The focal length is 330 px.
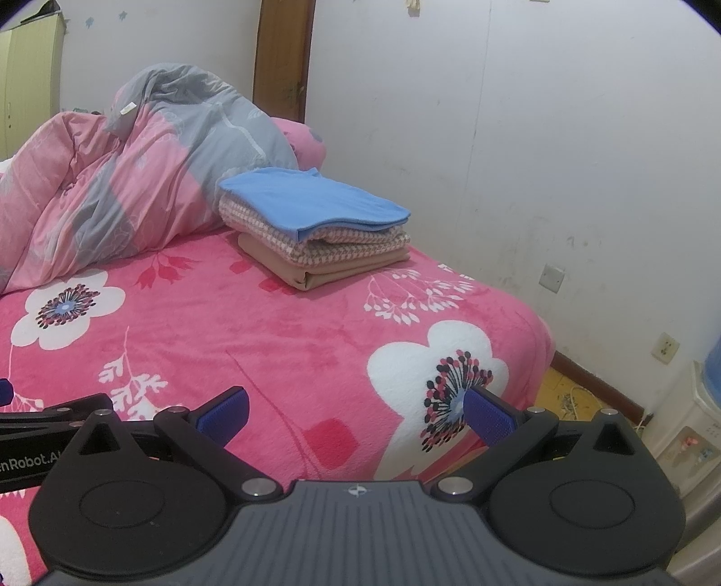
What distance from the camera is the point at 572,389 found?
3.464 ft

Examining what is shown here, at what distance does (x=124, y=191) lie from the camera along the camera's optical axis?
1.629 feet

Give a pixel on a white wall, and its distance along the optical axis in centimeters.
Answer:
[540,135], 92.3 centimeters

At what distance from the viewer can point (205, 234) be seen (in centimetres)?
65.3

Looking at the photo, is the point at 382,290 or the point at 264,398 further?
the point at 382,290

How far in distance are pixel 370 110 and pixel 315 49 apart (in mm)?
665

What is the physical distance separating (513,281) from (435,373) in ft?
3.205

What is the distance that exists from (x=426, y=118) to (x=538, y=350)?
3.776 feet

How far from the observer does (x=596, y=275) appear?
93.8 cm

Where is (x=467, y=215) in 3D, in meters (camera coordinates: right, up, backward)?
(0.436, 0.382, -1.271)

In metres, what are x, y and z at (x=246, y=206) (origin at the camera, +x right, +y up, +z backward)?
(-0.180, 0.170, -0.509)

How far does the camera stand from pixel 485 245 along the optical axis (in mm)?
1251

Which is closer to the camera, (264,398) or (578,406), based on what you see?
(264,398)

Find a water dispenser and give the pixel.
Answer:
(694, 428)

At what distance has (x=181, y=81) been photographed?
1.956ft

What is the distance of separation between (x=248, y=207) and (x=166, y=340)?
249mm

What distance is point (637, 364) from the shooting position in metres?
0.882

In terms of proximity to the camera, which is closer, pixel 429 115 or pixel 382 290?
pixel 382 290

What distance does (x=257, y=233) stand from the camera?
488 millimetres
